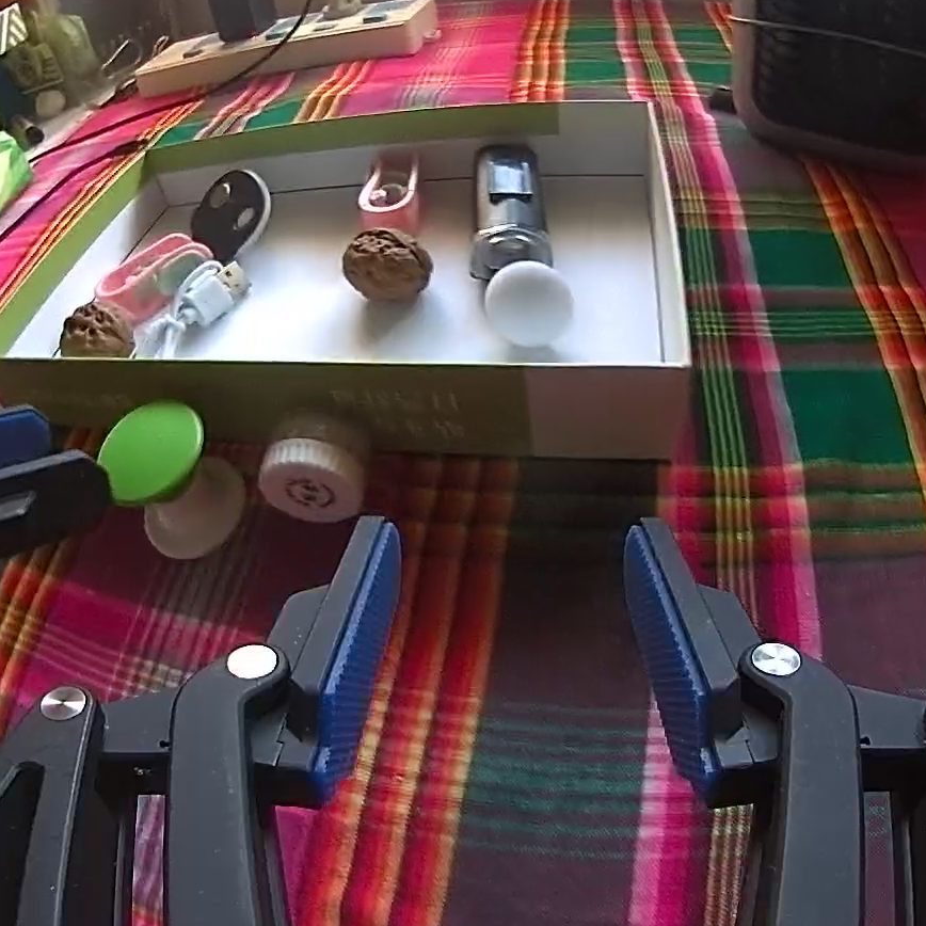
What does the walnut near [389, 264] measure across? In millimeters, please. Number only.
29
How much distance lies between the walnut near [389, 264] and the power strip near [389, 27], point to point? In millimeters, please. Number only.
289
Please tell me the depth of the power strip as seen from the camera. In millimeters, please. Number only.
406
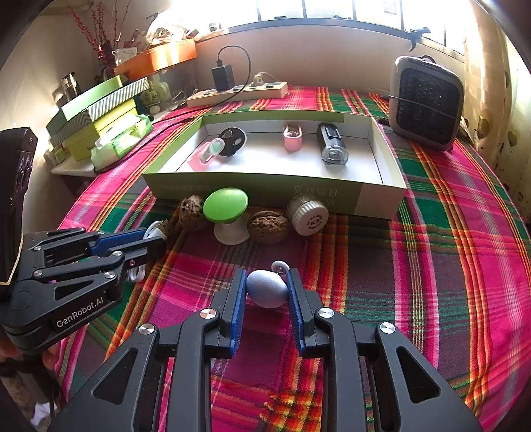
What does the white ribbed cap measure across? In millimeters, please. Number only.
26
How much distance lies between the small heater near [412, 95] and the white ribbed cap near [310, 216], point to point? In millimeters, please. Number only.
247
Please tell me the depth of the white ribbed cap as seen from the camera. In millimeters, please. Number only.
136
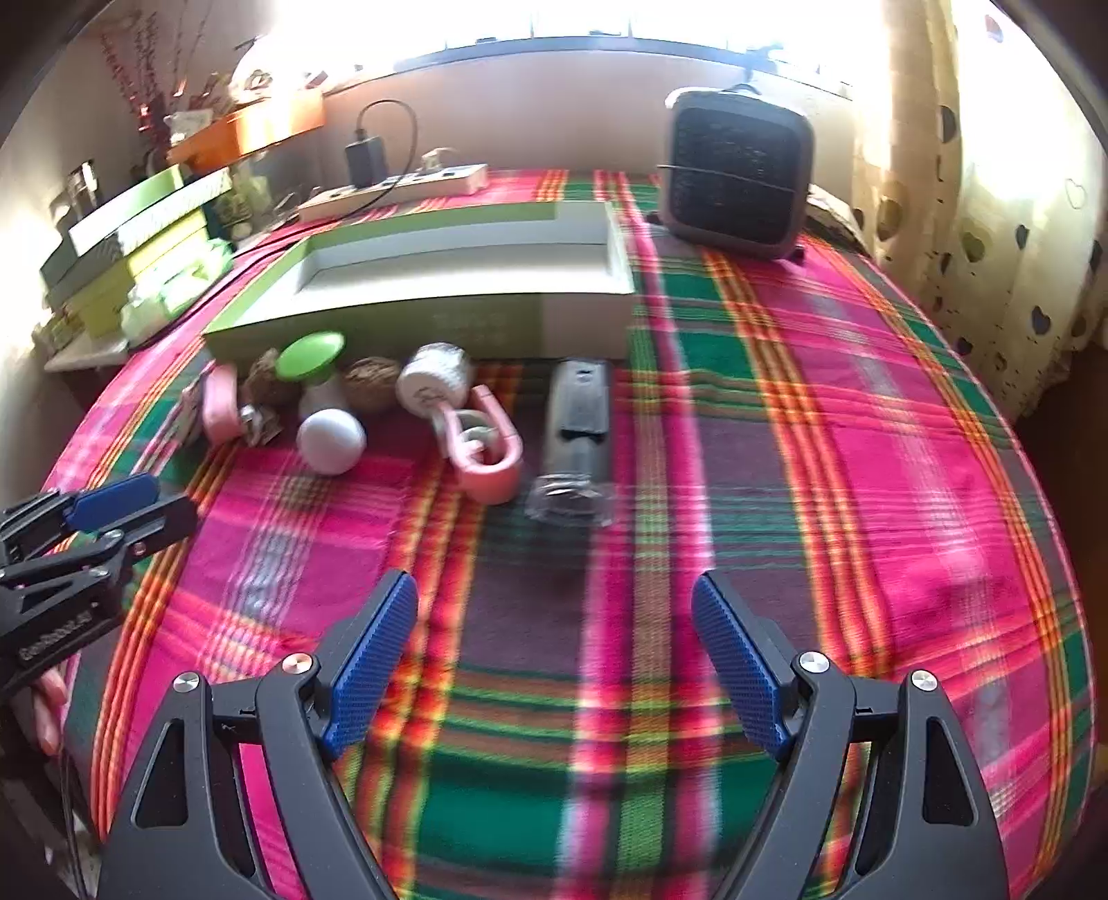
What does the pink clip near [490, 482] measure across? In millimeters, please. Number only.
24
How much distance lies between the small grey fan heater near [736, 176] and the pink clip near [490, 482], point to point? In millimeters, please. Number only.
275
Please tell me the depth of the pink clip near [490, 482] as seen from the camera. In millimeters, please. Number only.
135
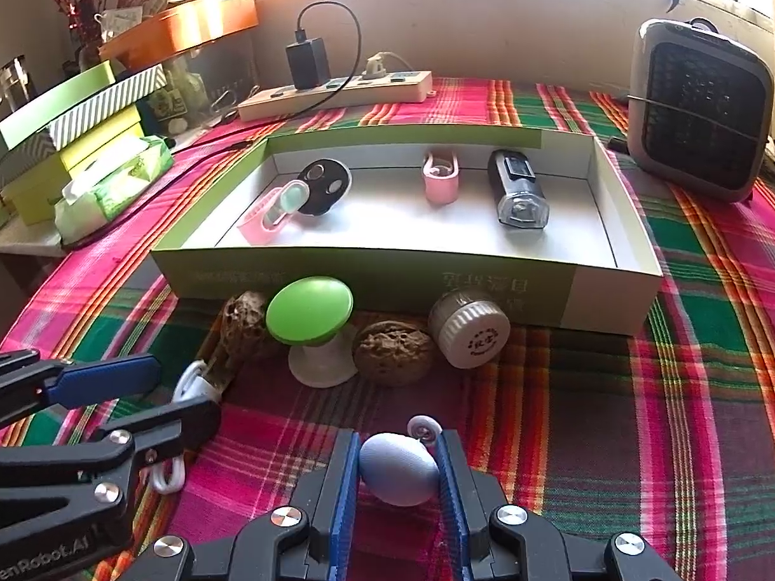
How much distance lies between the small heater near [673, 124] and the white ribbed cap near [475, 334], point to point? In millimeters, please. Number only.
242
Please tell me the depth of the small heater near [673, 124] as seen from the camera. In millimeters, please. Number only.
197
